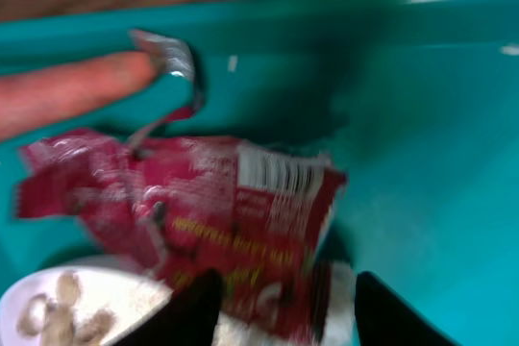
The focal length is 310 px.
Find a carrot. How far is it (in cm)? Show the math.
Location: (35, 99)
Endpoints: (54, 66), (71, 117)
Size in the image = √((71 − 54)² + (117 − 66)²) = 54 px
True size ≈ 1.8 cm
Depth = focal length × true size ÷ size in the image = 310 × 1.8 ÷ 54 = 10.3 cm
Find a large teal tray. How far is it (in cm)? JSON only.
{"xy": [379, 82], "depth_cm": 10.4}
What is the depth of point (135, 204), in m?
0.122
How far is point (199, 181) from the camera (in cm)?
11.5
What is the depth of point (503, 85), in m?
0.097
